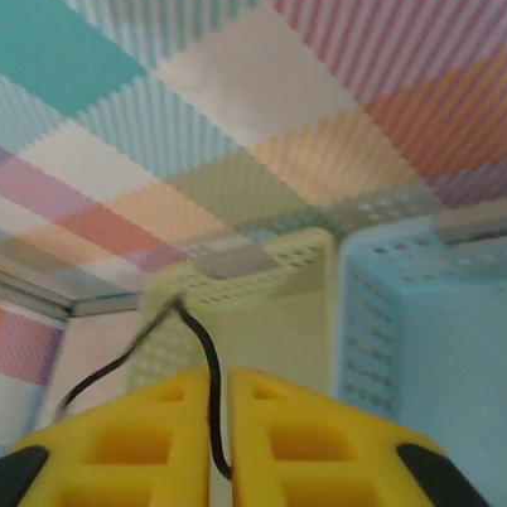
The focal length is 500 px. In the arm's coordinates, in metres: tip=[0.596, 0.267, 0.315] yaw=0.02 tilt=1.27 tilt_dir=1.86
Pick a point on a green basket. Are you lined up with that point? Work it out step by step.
Green basket: at (244, 280)
Going straight down, the gripper lands: right of the image
Gap right in the image ≈ -0.172 m
Gap up in the image ≈ 0.209 m
Image right, in the arm's axes = (cos(yaw), sin(yaw)) = (cos(0.02), sin(0.02)) = (1.000, 0.020)
Image up, in the arm's axes = (-sin(yaw), cos(yaw)) = (-0.020, 1.000)
Move = gap right × image right + gap up × image up = -0.172 × (1.000, 0.020) + 0.209 × (-0.020, 1.000) = (-0.176, 0.206) m
Goal = tip + move = (0.596, 0.267) + (-0.176, 0.206) = (0.420, 0.473) m
Distance to move = √((-0.176)² + 0.206²) = 0.271 m
Lined up (within 0.02 m)? 0.271 ≥ 0.02, so no
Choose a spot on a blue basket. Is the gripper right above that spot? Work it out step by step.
Blue basket: at (483, 332)
Going straight down, the gripper lands: right of the image
Gap right in the image ≈ -0.005 m
Gap up in the image ≈ 0.117 m
Image right, in the arm's axes = (cos(yaw), sin(yaw)) = (cos(0.02), sin(0.02)) = (1.000, 0.020)
Image up, in the arm's axes = (-sin(yaw), cos(yaw)) = (-0.020, 1.000)
Move = gap right × image right + gap up × image up = -0.005 × (1.000, 0.020) + 0.117 × (-0.020, 1.000) = (-0.007, 0.117) m
Goal = tip + move = (0.596, 0.267) + (-0.007, 0.117) = (0.589, 0.384) m
Distance to move = √((-0.007)² + 0.117²) = 0.117 m
Lined up (within 0.02 m)? 0.117 ≥ 0.02, so no
